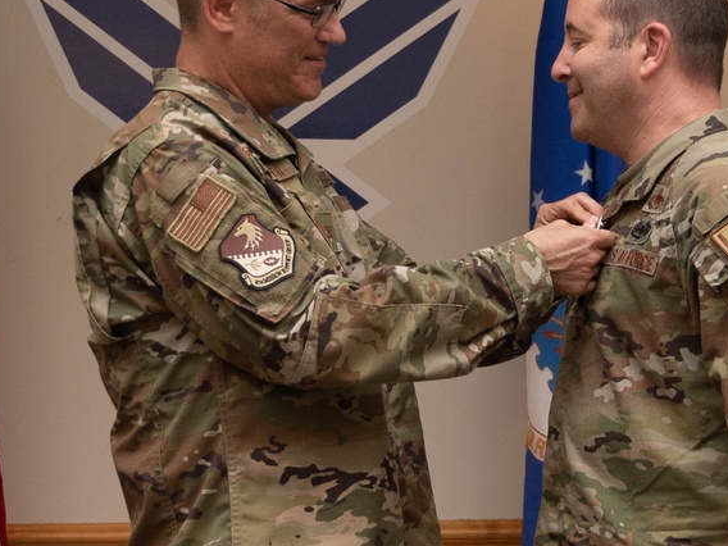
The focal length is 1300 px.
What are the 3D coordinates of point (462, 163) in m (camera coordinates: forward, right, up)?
(3.17, 0.24, 0.27)

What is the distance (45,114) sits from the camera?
323cm

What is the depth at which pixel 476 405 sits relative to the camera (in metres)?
3.19

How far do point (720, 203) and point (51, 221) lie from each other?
79.8 inches

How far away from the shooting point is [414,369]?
173 centimetres

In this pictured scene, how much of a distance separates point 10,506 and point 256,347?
179cm

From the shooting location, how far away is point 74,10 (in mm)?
3202

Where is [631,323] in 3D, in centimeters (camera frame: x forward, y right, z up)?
(173, 36, -7)

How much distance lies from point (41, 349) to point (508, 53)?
1.35m

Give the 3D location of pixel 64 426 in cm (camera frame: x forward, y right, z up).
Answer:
(325, -73, -38)

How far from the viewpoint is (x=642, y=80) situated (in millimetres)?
1835

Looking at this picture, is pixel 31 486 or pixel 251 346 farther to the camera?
pixel 31 486

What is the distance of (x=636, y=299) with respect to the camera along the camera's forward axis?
173 cm

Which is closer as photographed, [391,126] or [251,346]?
[251,346]

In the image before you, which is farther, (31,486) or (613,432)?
(31,486)

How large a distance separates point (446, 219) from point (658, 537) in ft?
5.16

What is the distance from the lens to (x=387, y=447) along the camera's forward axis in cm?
193

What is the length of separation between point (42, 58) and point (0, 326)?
0.66 metres

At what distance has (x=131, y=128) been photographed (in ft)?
6.08

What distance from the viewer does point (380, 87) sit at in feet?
10.4

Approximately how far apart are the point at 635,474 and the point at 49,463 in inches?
75.6
